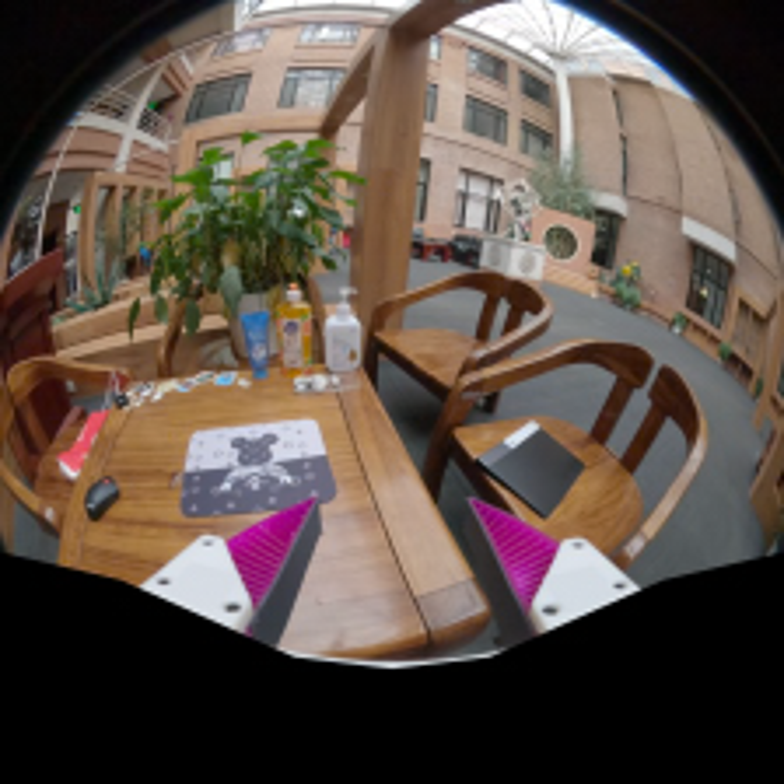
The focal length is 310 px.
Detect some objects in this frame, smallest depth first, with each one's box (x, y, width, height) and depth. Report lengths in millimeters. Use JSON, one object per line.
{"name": "grey bear mouse pad", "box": [182, 420, 154, 98], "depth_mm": 456}
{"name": "wooden armchair", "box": [424, 340, 283, 227], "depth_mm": 616}
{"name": "yellow bottle", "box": [276, 284, 36, 94], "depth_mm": 630}
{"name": "blue tube", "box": [242, 312, 28, 66], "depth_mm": 630}
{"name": "white pump bottle", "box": [326, 287, 34, 87], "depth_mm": 687}
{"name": "black folder", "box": [476, 427, 108, 91], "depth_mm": 718}
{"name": "wooden armchair", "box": [158, 276, 174, 102], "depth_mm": 850}
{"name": "wooden armchair", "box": [364, 270, 189, 129], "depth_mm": 1228}
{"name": "green potted plant", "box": [612, 262, 28, 50], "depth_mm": 5517}

